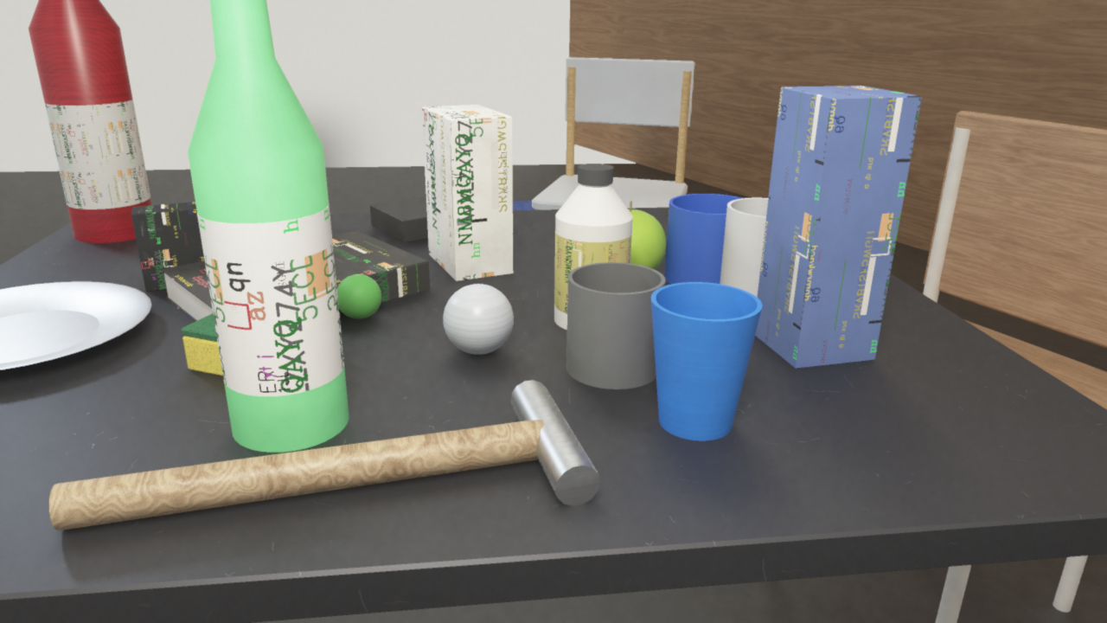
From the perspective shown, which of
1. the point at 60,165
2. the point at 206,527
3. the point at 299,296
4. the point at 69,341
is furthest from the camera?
the point at 60,165

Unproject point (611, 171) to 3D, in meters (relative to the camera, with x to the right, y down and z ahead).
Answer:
(0.048, -0.116, 0.660)

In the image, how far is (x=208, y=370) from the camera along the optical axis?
0.604 metres

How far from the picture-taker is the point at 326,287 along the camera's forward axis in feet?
1.614

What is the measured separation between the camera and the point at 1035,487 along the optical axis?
1.569 ft

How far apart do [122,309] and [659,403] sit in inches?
19.03

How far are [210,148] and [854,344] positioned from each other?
486mm

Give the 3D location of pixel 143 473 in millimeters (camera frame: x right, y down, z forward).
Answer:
(-226, 89, 436)

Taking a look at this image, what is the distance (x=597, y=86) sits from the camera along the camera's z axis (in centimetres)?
262.3

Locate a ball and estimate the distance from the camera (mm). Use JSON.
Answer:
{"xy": [359, 296], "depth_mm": 690}

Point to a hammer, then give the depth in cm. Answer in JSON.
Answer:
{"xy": [340, 468], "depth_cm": 45.4}

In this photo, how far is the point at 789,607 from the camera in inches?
57.37

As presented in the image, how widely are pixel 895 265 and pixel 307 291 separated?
10.769ft

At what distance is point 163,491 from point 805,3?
13.349 ft

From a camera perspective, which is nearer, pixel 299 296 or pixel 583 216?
pixel 299 296

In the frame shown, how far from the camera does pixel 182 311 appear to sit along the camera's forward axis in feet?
2.376

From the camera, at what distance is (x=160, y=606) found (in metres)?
0.396

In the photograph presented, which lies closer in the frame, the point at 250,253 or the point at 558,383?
the point at 250,253

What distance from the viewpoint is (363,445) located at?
0.466 m
